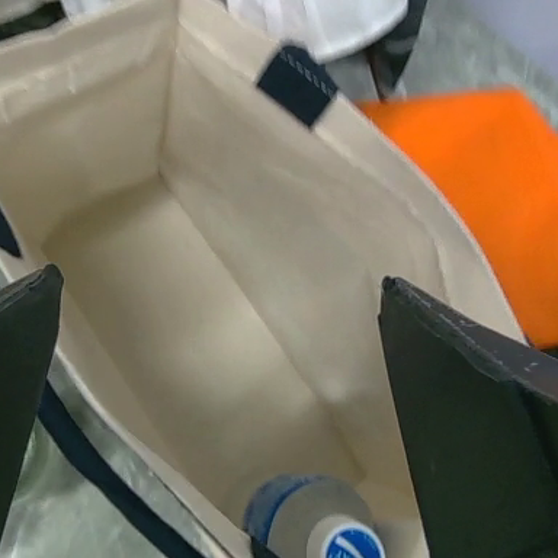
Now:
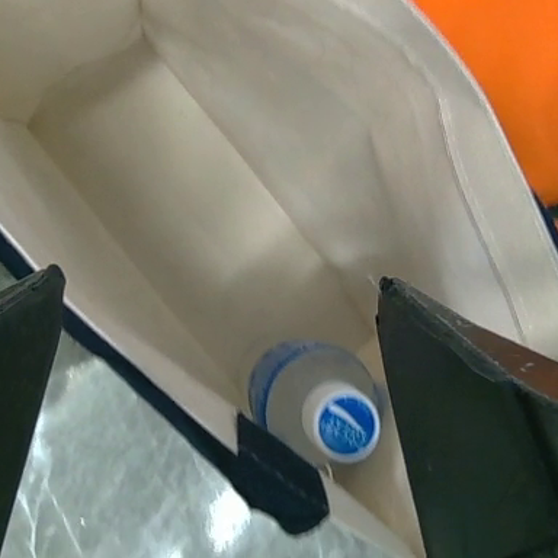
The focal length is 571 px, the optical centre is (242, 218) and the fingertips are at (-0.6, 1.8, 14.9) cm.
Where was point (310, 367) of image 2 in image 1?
[312, 499]
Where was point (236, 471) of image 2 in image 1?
out of view
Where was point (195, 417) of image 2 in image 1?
[205, 525]
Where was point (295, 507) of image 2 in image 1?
out of view
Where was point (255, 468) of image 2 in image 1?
out of view
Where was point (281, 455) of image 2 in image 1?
out of view
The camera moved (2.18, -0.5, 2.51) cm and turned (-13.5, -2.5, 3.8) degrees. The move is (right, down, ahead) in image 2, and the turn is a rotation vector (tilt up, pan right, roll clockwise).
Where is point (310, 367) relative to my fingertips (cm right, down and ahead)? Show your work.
Match in image 1: (312, 499)
Lens distortion: small
With the camera's turn undone = (312, 499) rotated by (13.5, 2.5, -3.8) degrees = (344, 343)
Shift in x = 344 − 310 = 34 px
Pixels from centre = 344 − 242 = 102 px
Depth = (focal length × move right − pixels from centre × move ahead) ÷ shift = (571 × 2.18 − 102 × 2.51) ÷ 34 = (1244.78 − 256.02) ÷ 34 = 988.76 ÷ 34 = 29.1 cm
Right of the camera = (x − centre x) × depth ÷ focal length = (310 − 242) × 29.1 ÷ 571 = 3.5 cm
Down from the camera = (y − centre y) × depth ÷ focal length = (367 − 218) × 29.1 ÷ 571 = 7.6 cm
From the fingertips = (right, down, depth) − fingertips = (3.5, 7.6, 29.1) − (-0.6, 1.8, 14.9) = (4.1, 5.8, 14.2) cm
If I closed now, would that point be between the fingertips? no
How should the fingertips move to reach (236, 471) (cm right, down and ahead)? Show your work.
Match in image 1: out of view, so can't triangulate
Depth by eye ≈ 19.1 cm
Right of the camera = (x − centre x) × depth ÷ focal length = (236 − 242) × 19.1 ÷ 571 = -0.2 cm
Down from the camera = (y − centre y) × depth ÷ focal length = (471 − 218) × 19.1 ÷ 571 = 8.5 cm
From the fingertips = (right, down, depth) − fingertips = (-0.2, 8.5, 19.1) − (-0.6, 1.8, 14.9) = (0.4, 6.7, 4.2) cm
If I closed now, would that point be between the fingertips? no
